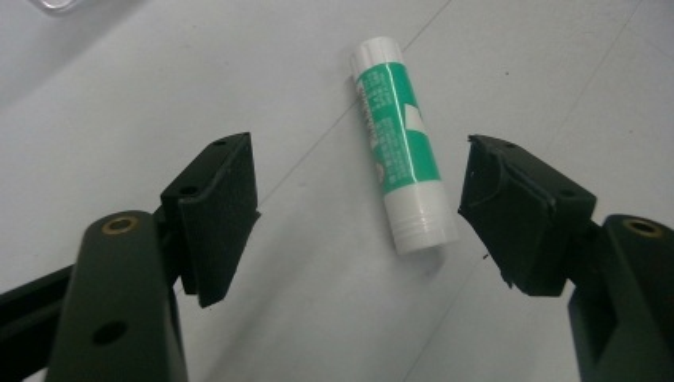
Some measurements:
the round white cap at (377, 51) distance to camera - 15.7cm
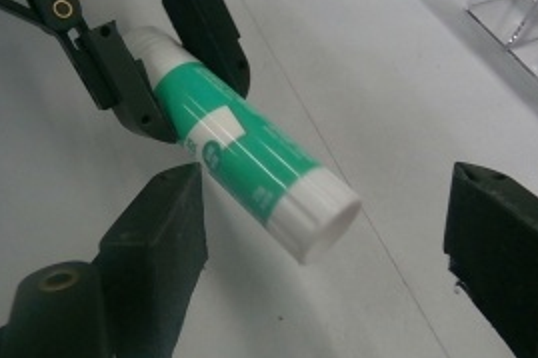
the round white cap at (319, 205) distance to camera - 11.5cm
